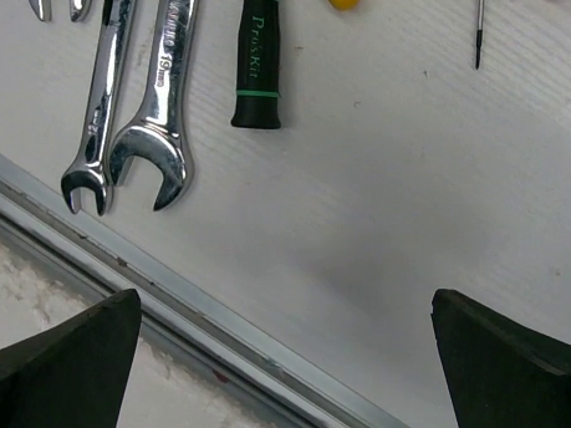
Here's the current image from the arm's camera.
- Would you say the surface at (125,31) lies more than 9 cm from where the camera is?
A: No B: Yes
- B
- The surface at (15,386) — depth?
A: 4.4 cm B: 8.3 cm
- B
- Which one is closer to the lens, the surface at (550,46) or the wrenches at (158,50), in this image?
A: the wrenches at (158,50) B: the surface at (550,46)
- B
